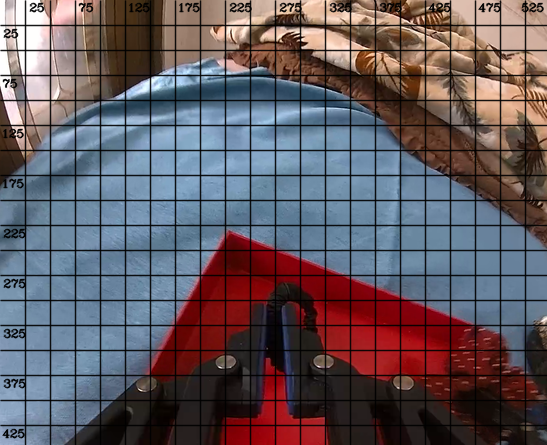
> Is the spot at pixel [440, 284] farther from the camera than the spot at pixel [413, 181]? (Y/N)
N
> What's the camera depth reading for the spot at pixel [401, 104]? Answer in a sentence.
The distance from the camera to the spot at pixel [401, 104] is 15.0 inches.
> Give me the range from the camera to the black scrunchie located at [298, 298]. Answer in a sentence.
The camera sees the black scrunchie located at [298, 298] at a depth of 4.9 inches.
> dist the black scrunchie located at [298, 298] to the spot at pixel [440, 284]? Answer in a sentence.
The distance separating the black scrunchie located at [298, 298] and the spot at pixel [440, 284] is roughly 6.9 inches.
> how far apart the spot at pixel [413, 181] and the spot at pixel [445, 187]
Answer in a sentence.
The actual distance between the spot at pixel [413, 181] and the spot at pixel [445, 187] is close to 3.1 inches.
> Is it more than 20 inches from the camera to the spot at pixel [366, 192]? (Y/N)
N
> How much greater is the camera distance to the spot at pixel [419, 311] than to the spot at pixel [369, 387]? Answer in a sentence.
The spot at pixel [419, 311] is farther from the camera than the spot at pixel [369, 387] by 3.4 inches.
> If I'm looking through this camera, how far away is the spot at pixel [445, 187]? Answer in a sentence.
The spot at pixel [445, 187] is at a depth of 13.5 inches.
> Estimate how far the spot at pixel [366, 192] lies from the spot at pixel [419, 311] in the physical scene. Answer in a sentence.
The estimated distance from the spot at pixel [366, 192] to the spot at pixel [419, 311] is 6.4 inches.
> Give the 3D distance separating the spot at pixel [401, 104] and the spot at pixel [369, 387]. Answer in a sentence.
The Euclidean distance from the spot at pixel [401, 104] to the spot at pixel [369, 387] measures 18.1 inches.
